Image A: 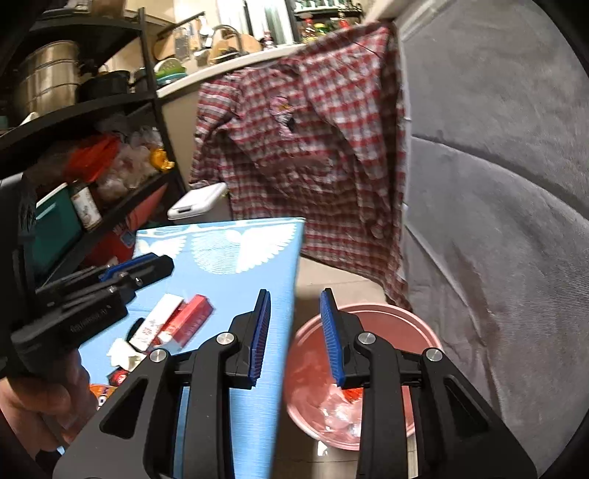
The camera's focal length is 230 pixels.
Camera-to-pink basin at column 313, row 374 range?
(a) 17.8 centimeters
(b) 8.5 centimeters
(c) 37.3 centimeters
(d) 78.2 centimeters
(c)
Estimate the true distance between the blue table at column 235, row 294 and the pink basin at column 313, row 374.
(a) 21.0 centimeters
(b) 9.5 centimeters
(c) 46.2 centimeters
(a)
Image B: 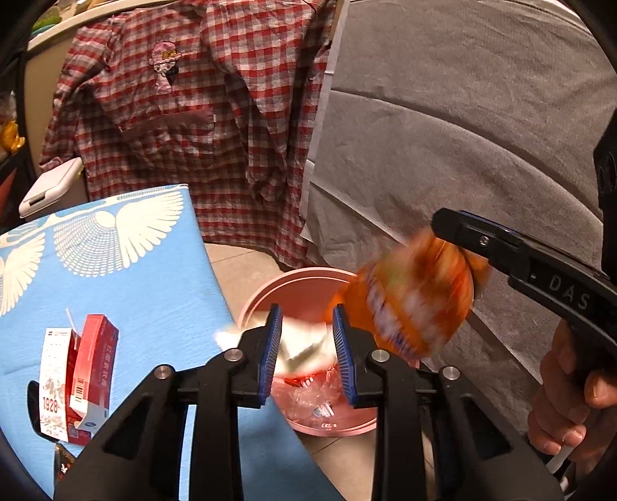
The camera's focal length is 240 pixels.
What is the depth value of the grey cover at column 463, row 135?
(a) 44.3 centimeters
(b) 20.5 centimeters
(b)
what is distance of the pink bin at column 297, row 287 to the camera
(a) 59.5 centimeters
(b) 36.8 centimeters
(b)
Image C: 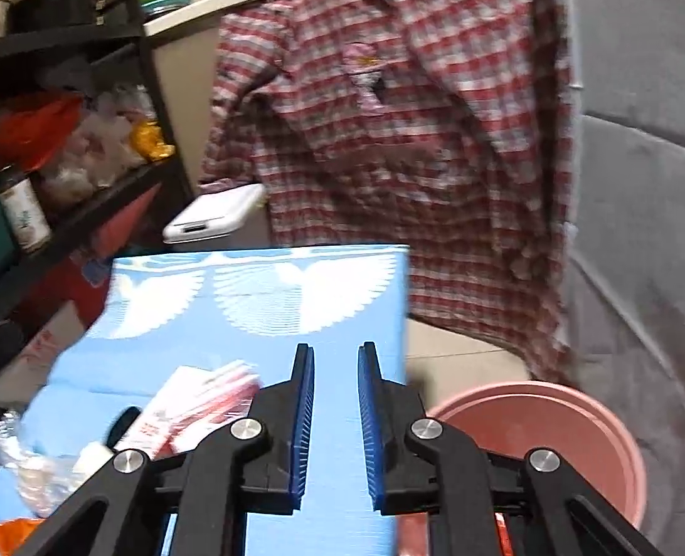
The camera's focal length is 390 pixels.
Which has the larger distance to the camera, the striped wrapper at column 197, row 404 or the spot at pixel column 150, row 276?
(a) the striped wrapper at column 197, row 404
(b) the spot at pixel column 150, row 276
(b)
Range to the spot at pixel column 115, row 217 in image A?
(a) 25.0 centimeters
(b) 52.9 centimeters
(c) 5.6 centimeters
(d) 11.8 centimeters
(b)
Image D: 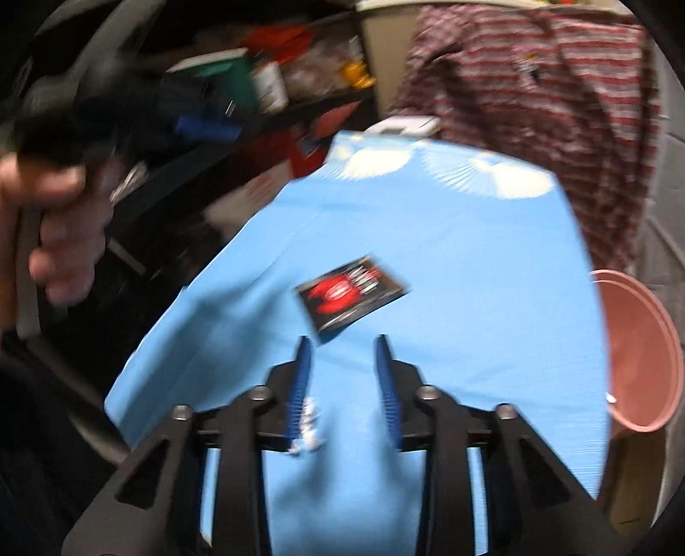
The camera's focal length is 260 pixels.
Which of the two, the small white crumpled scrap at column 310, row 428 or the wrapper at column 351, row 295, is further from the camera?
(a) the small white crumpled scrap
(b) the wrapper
(b)
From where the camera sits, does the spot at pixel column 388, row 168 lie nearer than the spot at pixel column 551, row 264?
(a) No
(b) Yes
(a)
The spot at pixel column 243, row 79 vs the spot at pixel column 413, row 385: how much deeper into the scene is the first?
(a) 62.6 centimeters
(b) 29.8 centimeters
(b)
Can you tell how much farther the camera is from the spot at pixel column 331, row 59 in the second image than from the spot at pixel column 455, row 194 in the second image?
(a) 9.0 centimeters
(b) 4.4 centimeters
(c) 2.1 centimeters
(a)
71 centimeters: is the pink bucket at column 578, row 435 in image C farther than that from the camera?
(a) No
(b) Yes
(a)
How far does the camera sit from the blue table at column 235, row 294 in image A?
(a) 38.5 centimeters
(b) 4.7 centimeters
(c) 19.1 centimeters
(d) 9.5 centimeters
(a)
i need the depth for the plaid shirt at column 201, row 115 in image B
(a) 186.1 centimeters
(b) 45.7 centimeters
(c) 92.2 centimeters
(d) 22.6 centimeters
(b)
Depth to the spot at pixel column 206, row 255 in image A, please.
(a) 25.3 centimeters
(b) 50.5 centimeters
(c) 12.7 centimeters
(b)
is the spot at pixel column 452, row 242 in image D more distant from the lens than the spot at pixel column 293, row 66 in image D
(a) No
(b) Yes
(a)
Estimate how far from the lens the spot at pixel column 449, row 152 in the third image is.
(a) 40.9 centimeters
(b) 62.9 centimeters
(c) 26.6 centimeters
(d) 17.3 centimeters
(b)
